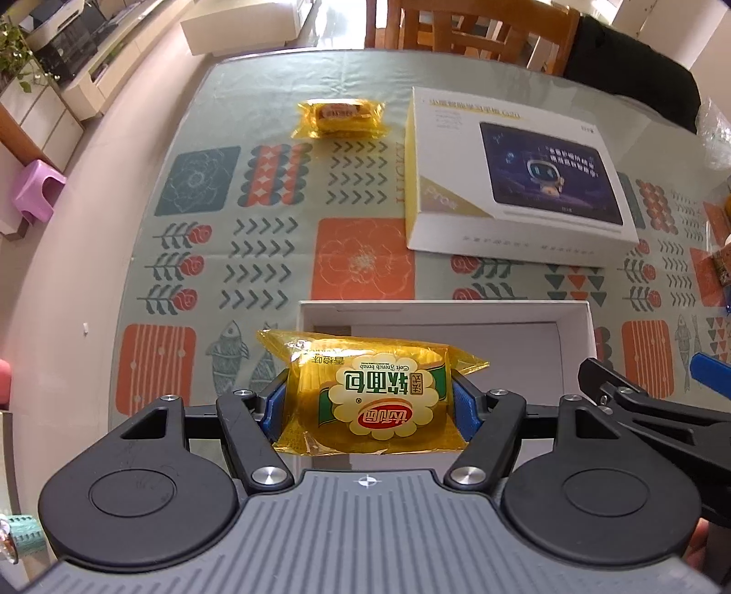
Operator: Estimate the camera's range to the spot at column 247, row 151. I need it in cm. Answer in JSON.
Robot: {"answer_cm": 37.9}
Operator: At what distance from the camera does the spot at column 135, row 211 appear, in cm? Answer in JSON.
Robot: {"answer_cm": 120.8}
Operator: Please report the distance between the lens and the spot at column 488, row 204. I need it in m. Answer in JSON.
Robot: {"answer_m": 0.277}
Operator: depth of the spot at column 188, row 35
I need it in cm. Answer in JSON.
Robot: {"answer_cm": 132.7}
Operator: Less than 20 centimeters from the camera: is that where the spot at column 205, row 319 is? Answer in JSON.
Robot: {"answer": false}
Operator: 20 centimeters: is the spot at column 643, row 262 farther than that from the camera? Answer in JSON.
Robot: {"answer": true}
